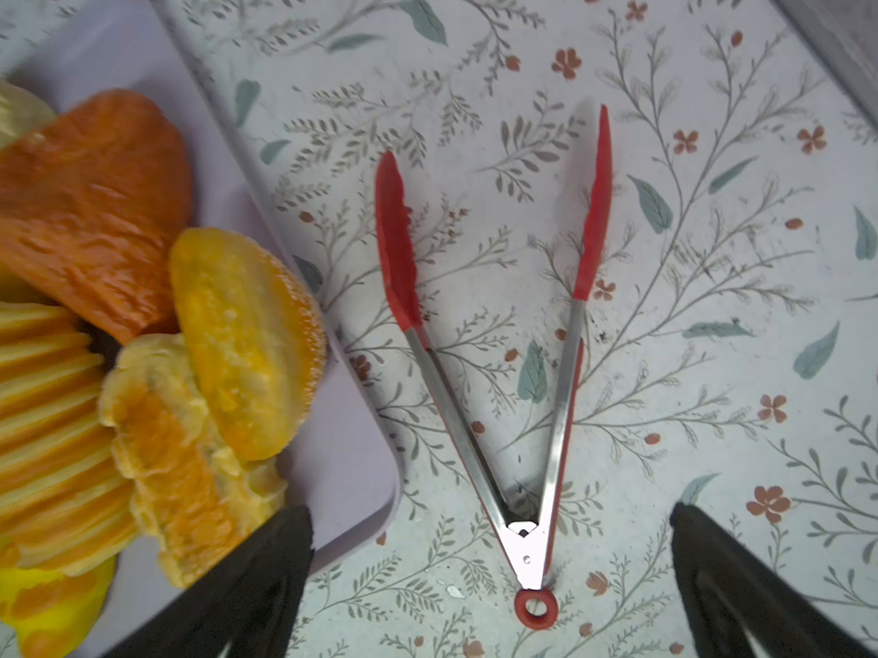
Relative to the gripper, the fake bread at (115, 294) is on the left.
Depth-wise, along the approach, the fake bread at (115, 294) lies in front of the fingers by 13.0 centimeters.
Horizontally, the tray at (342, 469) is offset from the gripper to the left.
The tray at (342, 469) is at a depth of 22.7 centimeters.
Viewed through the wrist-mounted camera, the fake bread at (115, 294) is displaced vertically from the gripper's boresight by 0.2 centimeters up.
